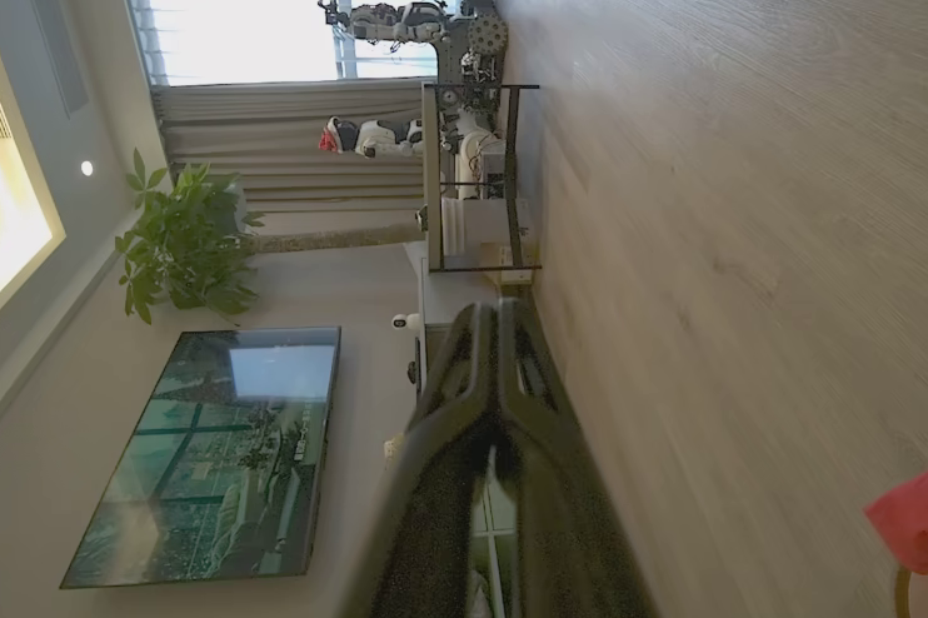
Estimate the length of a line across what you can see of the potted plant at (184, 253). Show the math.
Real size ≈ 80.0 cm
Endpoints: (178, 172), (189, 309)
Size in the image = √((189 − 178)² + (309 − 172)²) = 137 px
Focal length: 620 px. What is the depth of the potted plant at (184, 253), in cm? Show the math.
Distance = focal length × real size / size in the image = 620 × 80.0 / 137 = 362.0 cm
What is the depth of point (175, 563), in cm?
226.7
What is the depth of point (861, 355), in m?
0.709
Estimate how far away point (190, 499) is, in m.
2.453
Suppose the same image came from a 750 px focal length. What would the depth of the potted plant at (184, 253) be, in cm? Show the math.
Distance = focal length × real size / size in the image = 750 × 80.0 / 137 = 438.0 cm
